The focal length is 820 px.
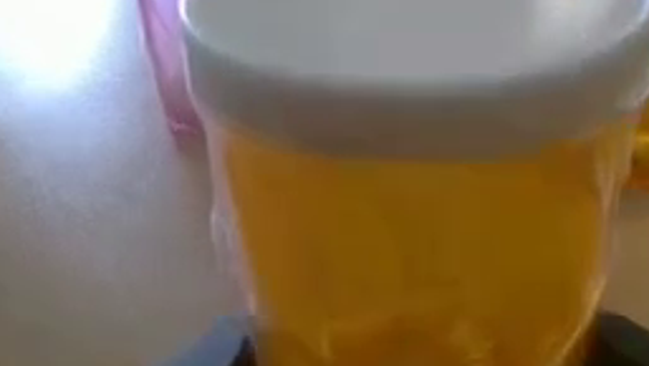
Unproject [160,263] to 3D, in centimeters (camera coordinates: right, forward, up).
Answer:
(-3.0, 15.2, -1.5)

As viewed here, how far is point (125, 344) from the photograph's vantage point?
13.4 centimetres

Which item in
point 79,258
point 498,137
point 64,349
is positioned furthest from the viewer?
point 79,258

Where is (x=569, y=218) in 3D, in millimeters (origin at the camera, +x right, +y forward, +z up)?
(23, 75, -3)

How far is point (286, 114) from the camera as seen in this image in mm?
69

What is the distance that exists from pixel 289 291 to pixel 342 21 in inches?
1.10

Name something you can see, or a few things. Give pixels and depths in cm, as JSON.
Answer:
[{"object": "orange bottle", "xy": [428, 258], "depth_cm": 7.5}]

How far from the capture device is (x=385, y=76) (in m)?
0.07

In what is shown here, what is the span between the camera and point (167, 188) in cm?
17.5

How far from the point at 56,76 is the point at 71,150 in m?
0.04

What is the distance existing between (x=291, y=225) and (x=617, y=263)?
8.5 cm

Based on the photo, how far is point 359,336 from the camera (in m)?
0.08

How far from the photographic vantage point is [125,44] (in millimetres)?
244

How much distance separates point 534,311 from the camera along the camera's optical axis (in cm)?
8.1

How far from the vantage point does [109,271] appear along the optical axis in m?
0.15

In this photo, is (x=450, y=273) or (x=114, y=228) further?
(x=114, y=228)

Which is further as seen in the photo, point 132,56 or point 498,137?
point 132,56
